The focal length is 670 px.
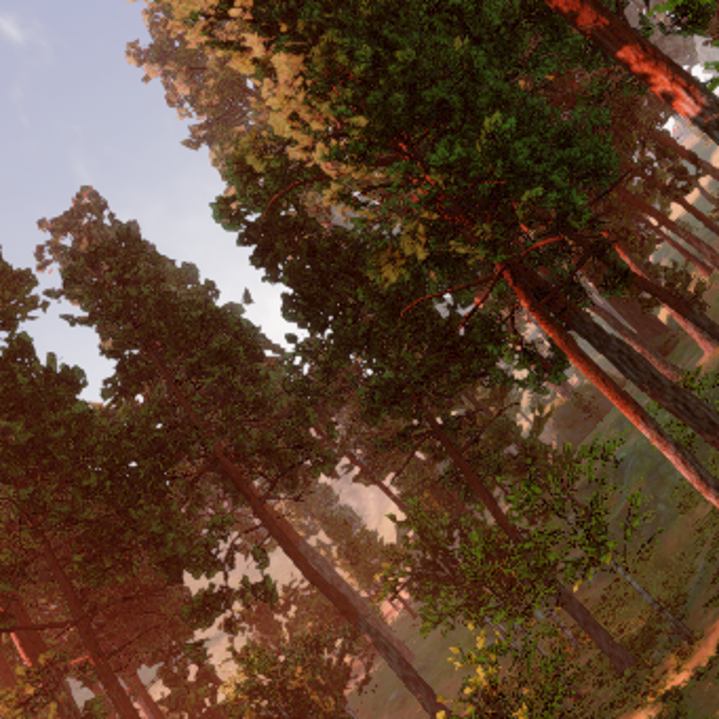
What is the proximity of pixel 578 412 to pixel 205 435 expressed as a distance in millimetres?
40050

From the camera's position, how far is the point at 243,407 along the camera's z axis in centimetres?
3230

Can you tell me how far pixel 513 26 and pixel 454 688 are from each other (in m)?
34.3

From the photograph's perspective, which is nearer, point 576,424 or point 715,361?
point 715,361

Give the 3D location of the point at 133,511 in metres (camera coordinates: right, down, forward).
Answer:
(-8.69, 5.76, 27.28)

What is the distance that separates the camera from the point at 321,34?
21048mm

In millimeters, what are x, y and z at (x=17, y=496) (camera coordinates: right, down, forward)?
(-14335, 5630, 29882)

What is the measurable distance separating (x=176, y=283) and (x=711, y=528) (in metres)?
39.9

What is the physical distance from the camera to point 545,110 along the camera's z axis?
61.6ft

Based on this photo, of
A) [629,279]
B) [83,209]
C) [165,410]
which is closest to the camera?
[629,279]

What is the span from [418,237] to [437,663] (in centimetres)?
3277

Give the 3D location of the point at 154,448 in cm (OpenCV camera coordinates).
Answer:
(-845, 356, 2902)

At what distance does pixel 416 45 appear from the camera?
726 inches

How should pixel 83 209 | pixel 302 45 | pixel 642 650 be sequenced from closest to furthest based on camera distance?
pixel 302 45 < pixel 642 650 < pixel 83 209

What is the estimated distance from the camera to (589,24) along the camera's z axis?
16.2 m

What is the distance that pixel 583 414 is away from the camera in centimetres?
6155

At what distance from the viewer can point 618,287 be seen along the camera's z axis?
2383 centimetres

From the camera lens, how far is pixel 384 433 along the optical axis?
5978cm

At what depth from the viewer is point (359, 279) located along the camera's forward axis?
28.8 metres

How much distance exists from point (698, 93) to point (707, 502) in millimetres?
23991

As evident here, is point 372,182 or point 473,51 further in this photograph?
point 372,182

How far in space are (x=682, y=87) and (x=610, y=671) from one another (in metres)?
22.4

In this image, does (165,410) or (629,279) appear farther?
(165,410)
